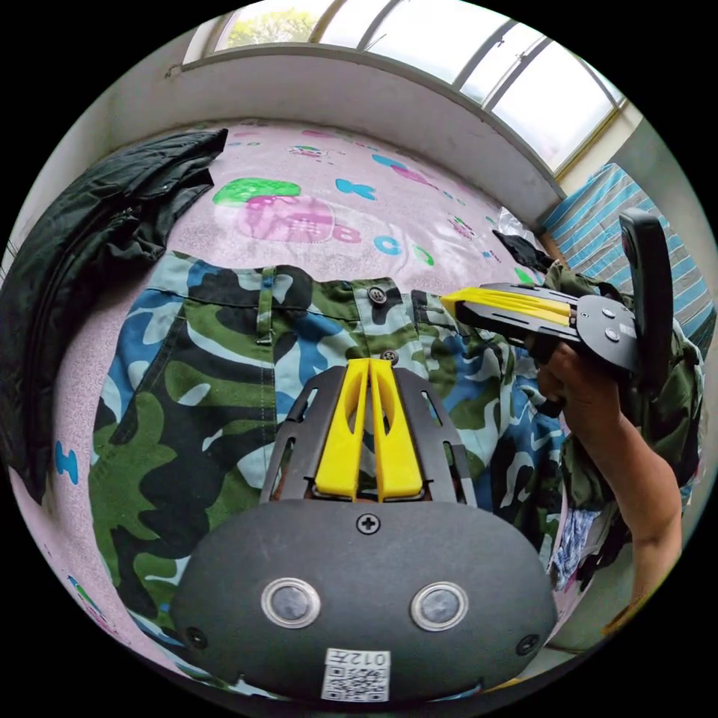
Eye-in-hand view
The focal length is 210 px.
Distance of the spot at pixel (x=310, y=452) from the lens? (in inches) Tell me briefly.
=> The spot at pixel (x=310, y=452) appears at a camera distance of 2.8 in.
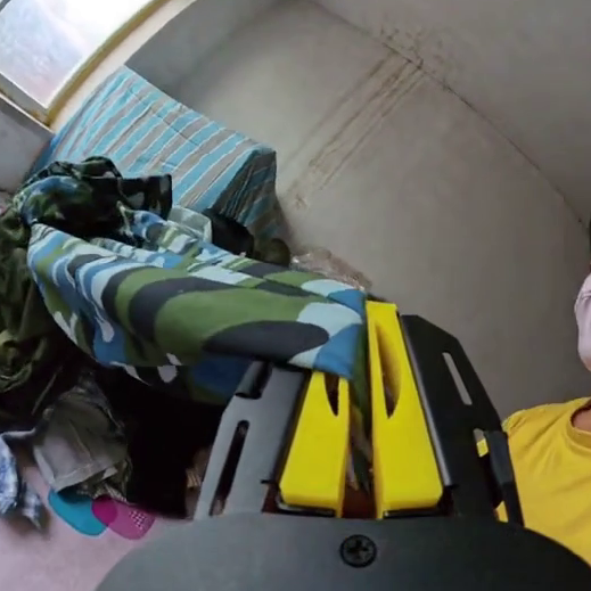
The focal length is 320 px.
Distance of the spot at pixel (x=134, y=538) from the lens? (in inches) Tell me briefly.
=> The spot at pixel (x=134, y=538) appears at a camera distance of 18.7 in.
